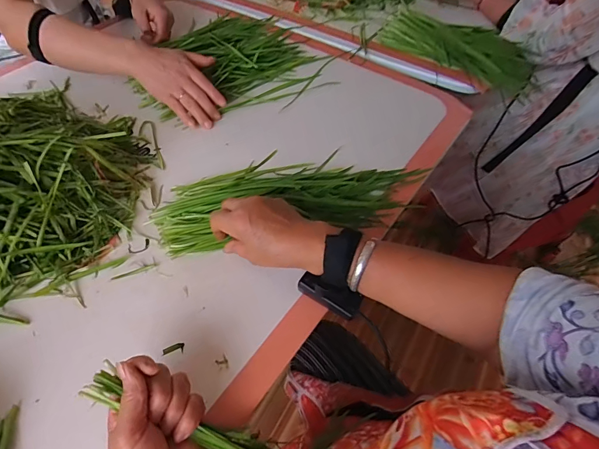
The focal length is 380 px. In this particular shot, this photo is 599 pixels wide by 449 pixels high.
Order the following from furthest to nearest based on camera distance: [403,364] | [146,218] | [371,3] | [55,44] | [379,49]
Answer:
[403,364], [371,3], [379,49], [55,44], [146,218]

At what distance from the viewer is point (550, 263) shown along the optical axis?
1413 millimetres

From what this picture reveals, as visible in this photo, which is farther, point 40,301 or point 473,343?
point 40,301

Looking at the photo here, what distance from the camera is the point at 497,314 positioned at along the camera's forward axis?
32.9 cm

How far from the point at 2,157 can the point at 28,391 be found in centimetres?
27.6

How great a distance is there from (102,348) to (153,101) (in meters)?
0.433

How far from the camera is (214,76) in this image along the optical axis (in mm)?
671

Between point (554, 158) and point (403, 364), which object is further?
point (403, 364)

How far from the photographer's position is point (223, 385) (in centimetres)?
37.8

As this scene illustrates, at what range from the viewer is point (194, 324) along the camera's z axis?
16.34 inches

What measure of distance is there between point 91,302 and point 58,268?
6.6cm

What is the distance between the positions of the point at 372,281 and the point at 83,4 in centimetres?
106.2

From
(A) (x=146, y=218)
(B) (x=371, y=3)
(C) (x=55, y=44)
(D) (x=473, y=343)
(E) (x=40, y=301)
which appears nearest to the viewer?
(D) (x=473, y=343)

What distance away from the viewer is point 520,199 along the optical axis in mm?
1133

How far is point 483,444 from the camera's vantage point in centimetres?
22.9

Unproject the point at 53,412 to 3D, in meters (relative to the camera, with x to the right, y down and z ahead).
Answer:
(-0.242, 0.185, 0.349)

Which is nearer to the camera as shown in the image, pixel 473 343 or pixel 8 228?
pixel 473 343

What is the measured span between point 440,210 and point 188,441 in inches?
46.45

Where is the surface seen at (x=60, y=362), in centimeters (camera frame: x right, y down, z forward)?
(-25.4, 14.7, 37.8)

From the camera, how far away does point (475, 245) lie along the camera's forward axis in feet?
4.132

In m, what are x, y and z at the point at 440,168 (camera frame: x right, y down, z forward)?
(0.437, -0.175, 1.234)

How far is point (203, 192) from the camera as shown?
0.505 metres

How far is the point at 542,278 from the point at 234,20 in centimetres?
82.3
